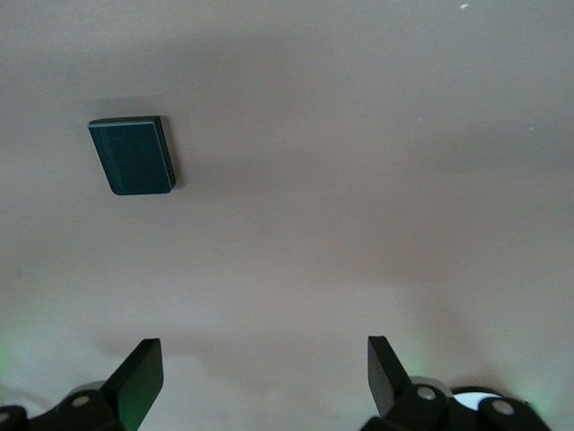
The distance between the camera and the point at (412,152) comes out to 35.4 centimetres.
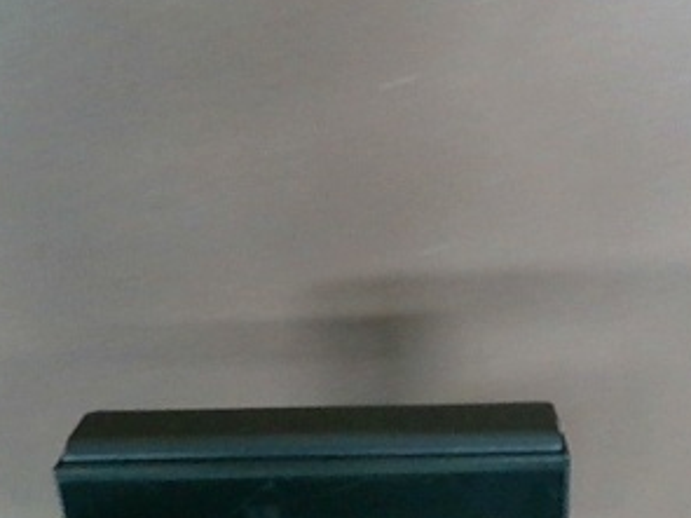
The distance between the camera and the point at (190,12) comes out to 15.5 centimetres.
